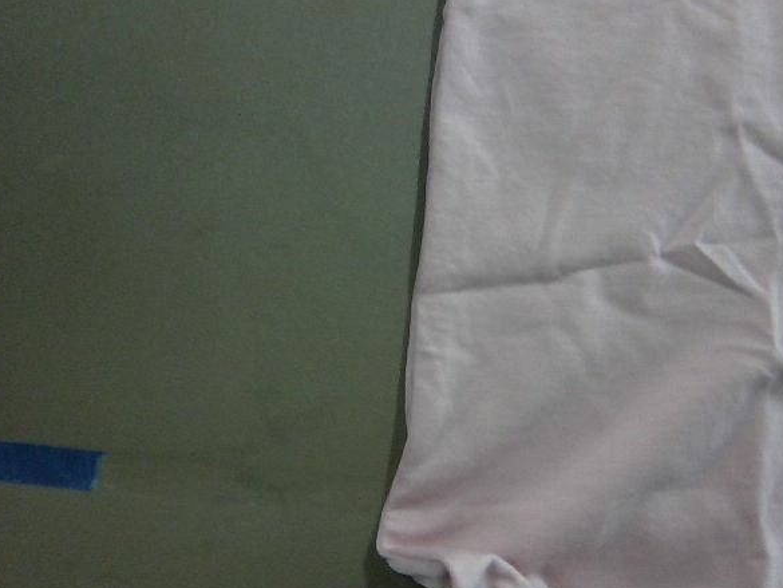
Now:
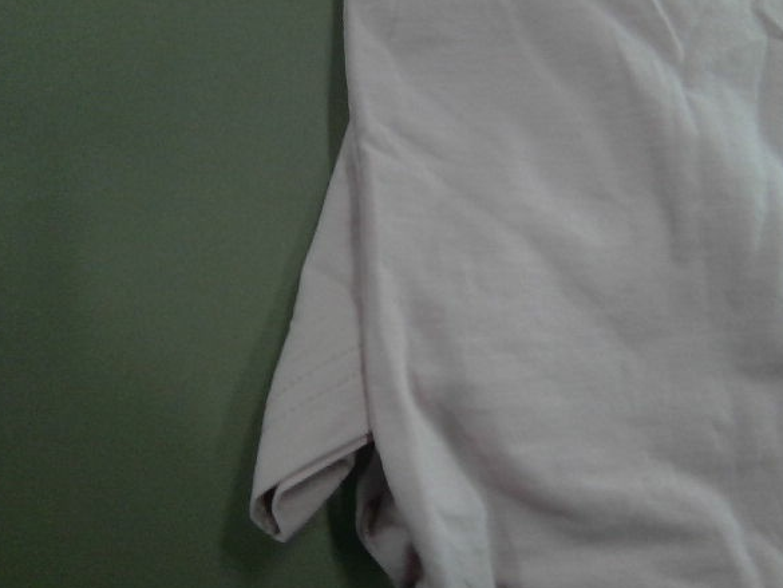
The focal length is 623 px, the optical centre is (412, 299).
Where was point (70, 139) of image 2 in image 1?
out of view
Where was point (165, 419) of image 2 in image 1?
out of view
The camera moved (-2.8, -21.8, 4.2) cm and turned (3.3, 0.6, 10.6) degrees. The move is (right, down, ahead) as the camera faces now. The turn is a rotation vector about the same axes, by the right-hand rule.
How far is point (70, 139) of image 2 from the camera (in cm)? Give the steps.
In image 1: out of view, so can't triangulate
Depth ≈ 16.3 cm
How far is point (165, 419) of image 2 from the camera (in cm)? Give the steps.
In image 1: out of view, so can't triangulate
Depth ≈ 15.3 cm
